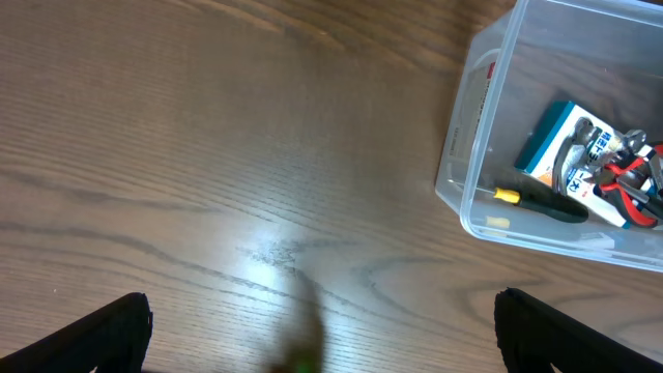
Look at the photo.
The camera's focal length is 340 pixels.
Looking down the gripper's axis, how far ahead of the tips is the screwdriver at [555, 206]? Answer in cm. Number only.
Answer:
23.4
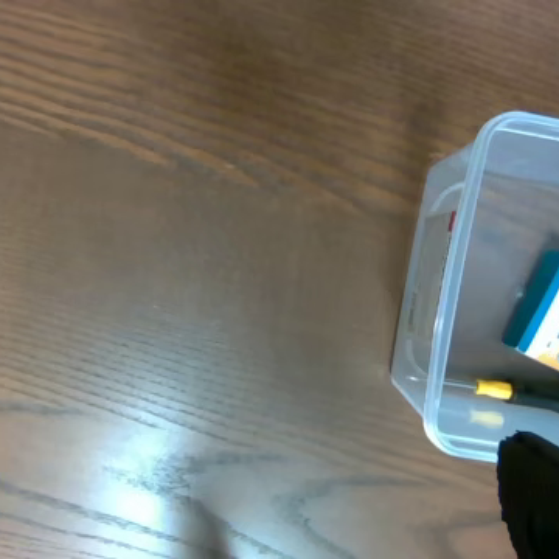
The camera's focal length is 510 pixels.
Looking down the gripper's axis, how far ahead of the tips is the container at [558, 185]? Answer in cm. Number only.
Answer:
28.8
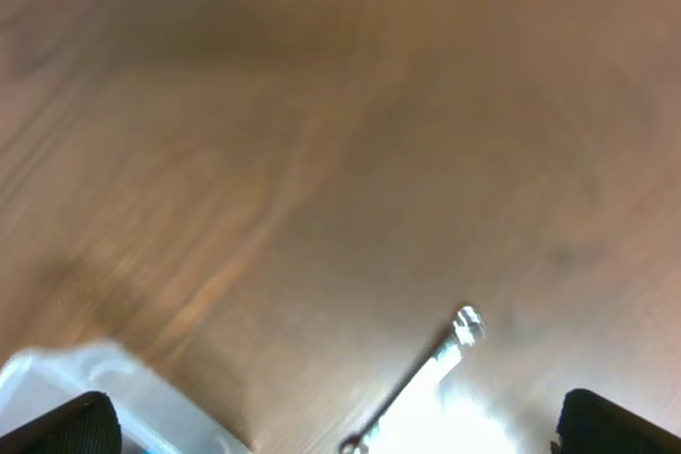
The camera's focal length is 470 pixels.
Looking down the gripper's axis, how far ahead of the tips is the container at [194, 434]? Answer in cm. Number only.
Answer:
20.8
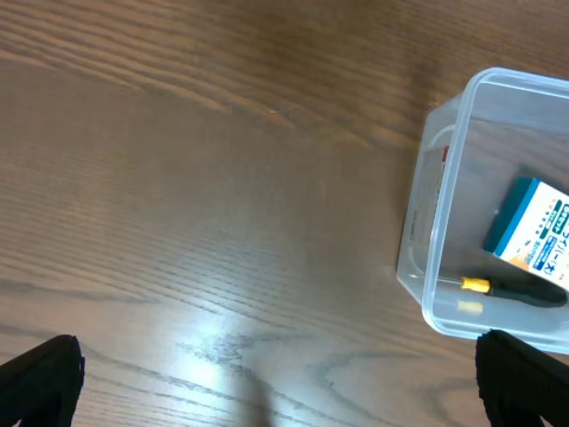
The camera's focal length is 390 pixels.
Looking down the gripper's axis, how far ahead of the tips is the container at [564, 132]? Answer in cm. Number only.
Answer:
28.7
